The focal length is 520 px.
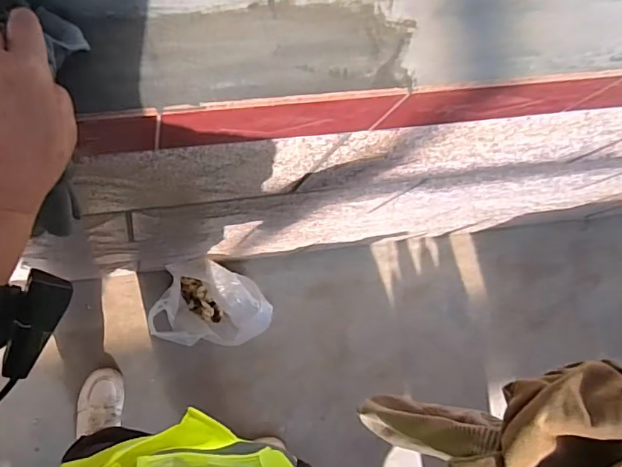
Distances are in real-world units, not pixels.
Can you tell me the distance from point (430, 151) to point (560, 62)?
0.496 feet

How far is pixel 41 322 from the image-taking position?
0.992 feet

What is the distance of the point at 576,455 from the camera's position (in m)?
0.370

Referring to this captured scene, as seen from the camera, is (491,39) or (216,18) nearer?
(216,18)

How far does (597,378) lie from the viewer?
38.8 cm

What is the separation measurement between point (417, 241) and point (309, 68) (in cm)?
115.5

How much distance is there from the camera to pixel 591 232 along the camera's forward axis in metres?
1.760

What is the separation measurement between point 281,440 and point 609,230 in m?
1.198

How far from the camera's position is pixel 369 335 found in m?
1.441

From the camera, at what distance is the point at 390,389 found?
56.21 inches

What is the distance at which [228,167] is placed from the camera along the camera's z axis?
532 millimetres

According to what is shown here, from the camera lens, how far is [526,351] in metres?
1.586

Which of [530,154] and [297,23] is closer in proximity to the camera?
[297,23]

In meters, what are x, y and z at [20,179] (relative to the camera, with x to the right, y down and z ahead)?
(-0.169, -0.032, 0.282)

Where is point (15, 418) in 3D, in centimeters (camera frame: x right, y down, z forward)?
(-70.8, 44.4, 109.2)

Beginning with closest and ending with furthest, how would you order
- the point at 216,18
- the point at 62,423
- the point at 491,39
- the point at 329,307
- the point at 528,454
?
1. the point at 528,454
2. the point at 216,18
3. the point at 491,39
4. the point at 62,423
5. the point at 329,307

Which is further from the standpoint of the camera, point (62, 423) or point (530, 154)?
point (62, 423)

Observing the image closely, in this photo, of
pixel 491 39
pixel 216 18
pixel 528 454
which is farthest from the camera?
pixel 491 39

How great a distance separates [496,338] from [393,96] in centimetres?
125.2

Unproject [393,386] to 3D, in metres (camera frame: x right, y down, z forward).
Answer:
(0.216, 0.419, 1.431)

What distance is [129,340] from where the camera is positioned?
1192mm

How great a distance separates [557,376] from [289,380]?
995mm

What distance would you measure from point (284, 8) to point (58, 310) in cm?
28.9
